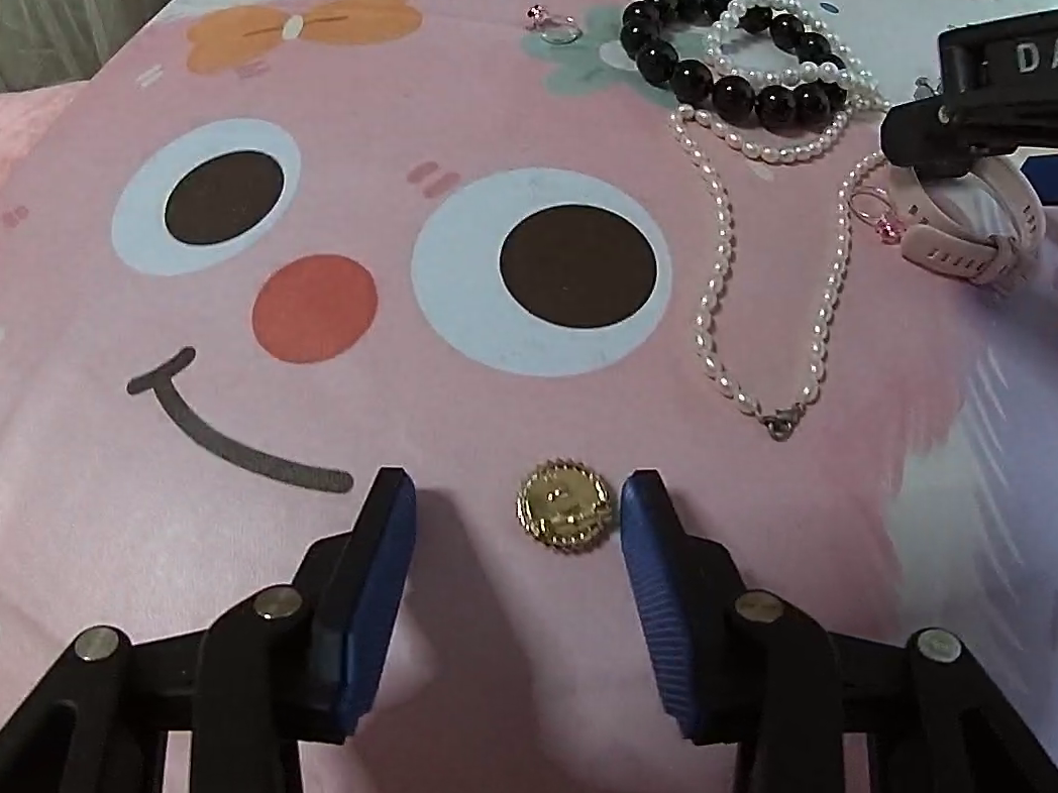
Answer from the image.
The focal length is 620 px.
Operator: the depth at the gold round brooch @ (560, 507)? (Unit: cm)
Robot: approximately 12.8 cm
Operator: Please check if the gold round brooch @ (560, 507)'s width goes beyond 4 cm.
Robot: no
